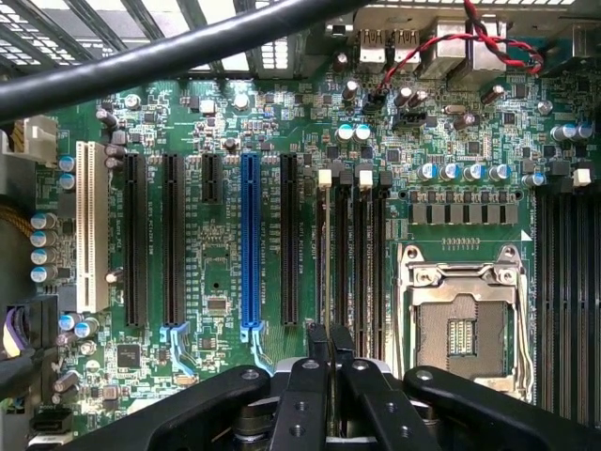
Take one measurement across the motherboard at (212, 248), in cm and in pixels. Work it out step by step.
Real size ≈ 27.2 cm
Endpoints: (34, 261), (535, 225)
Size in pixels = √((535 - 34)² + (261 - 225)²) = 502 px
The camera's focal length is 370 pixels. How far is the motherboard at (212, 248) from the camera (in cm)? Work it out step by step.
Depth = focal length · real size / size in pixels = 370 · 27.2 / 502 = 20.0 cm
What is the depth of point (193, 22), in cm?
14.8
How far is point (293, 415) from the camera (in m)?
0.077
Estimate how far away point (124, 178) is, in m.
0.190
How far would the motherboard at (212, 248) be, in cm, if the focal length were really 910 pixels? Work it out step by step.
Depth = focal length · real size / size in pixels = 910 · 27.2 / 502 = 49.3 cm
